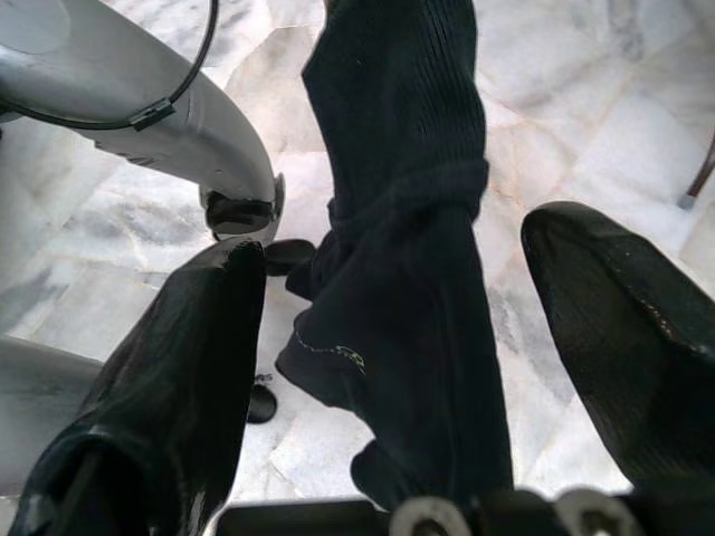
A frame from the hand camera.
Depth comparison of the surface at (518, 75) and the surface at (333, 64): the farther is the surface at (518, 75).
Straight-line distance, the surface at (629, 134) to the surface at (674, 176): 5 inches.
The surface at (674, 176) sits 38 inches from the camera.
The surface at (161, 50) has a depth from the camera of 13 inches.
From the camera's viewpoint, the farther of the surface at (629, 134) and the surface at (160, 59) is the surface at (629, 134).
A string stretched from the surface at (518, 75) to the surface at (62, 217) would measure 41 inches.
The distance from the camera to the surface at (62, 217) comes out to 36 inches.
